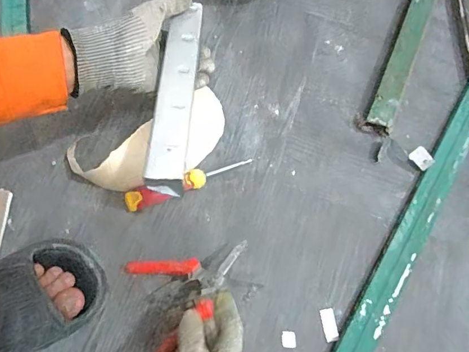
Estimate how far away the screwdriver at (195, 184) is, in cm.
56.1
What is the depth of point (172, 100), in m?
0.445
